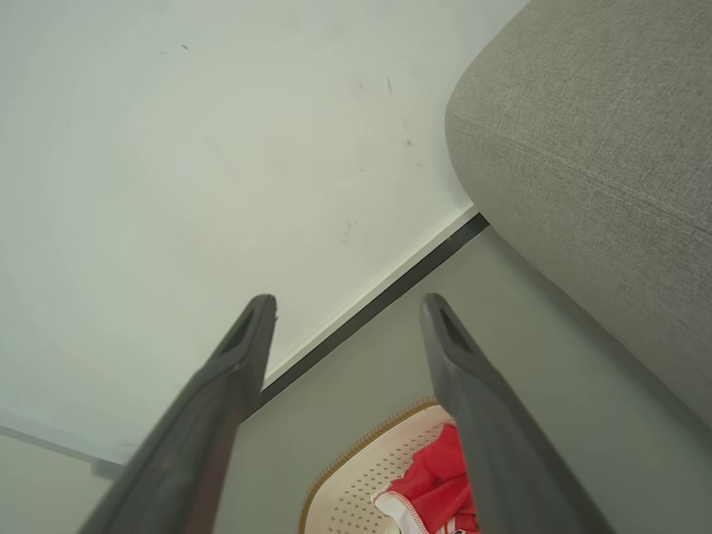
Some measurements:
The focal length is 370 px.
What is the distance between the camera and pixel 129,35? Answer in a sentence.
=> The z-distance from the camera to pixel 129,35 is 49.5 cm.
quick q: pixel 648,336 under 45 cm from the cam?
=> yep
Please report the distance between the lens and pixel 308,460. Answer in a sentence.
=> Pixel 308,460 lies at roughly 69.5 cm from the camera.
